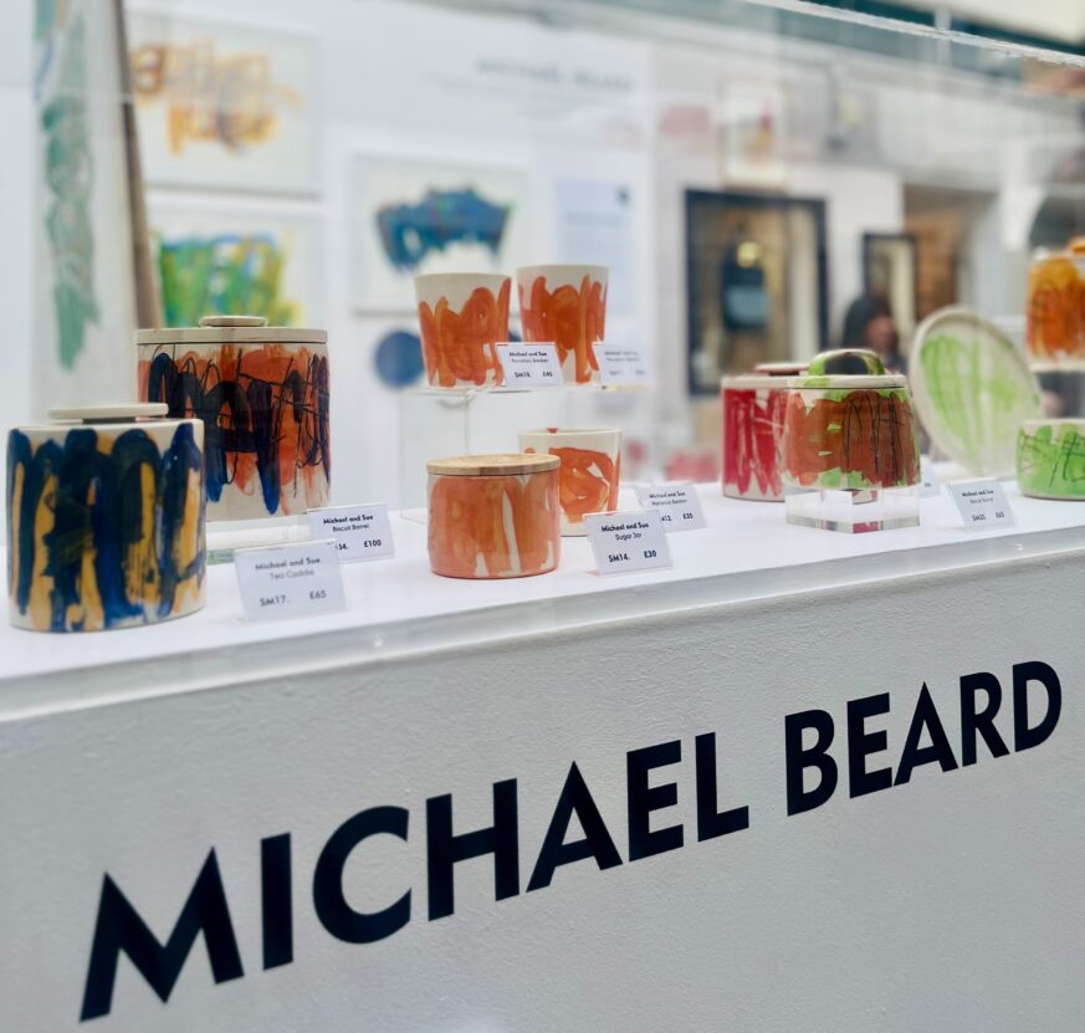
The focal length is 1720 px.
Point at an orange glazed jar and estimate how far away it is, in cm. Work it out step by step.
Position in the image: (494, 516)
Endpoints: (429, 523), (559, 507)
Span in pixels = sqrt((559 - 429)**2 + (523 - 507)**2) = 131 px
Physical span ~ 9.6 cm
Distance = focal length * physical span / span in pixels = 1720 * 9.6 / 131 = 126.0 cm
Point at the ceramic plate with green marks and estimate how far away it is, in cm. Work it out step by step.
Position in the image: (972, 389)
Endpoints: (942, 308), (1002, 475)
Span in pixels = sqrt((1002 - 942)**2 + (475 - 308)**2) = 177 px
Physical span ~ 17.9 cm
Distance = focal length * physical span / span in pixels = 1720 * 17.9 / 177 = 173.9 cm
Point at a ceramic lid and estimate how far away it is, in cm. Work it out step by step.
Position in the image: (233, 333)
Endpoints: (136, 333), (327, 333)
Span in pixels = 327 - 136 = 191 px
Physical span ~ 14.1 cm
Distance = focal length * physical span / span in pixels = 1720 * 14.1 / 191 = 127.0 cm
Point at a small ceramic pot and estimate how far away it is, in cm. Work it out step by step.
Position in the image: (105, 520)
Endpoints: (75, 629), (137, 405)
Span in pixels = sqrt((137 - 75)**2 + (629 - 405)**2) = 232 px
Physical span ~ 15.2 cm
Distance = focal length * physical span / span in pixels = 1720 * 15.2 / 232 = 112.7 cm
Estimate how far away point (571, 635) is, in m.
1.193
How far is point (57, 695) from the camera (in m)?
1.058
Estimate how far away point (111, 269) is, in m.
2.188
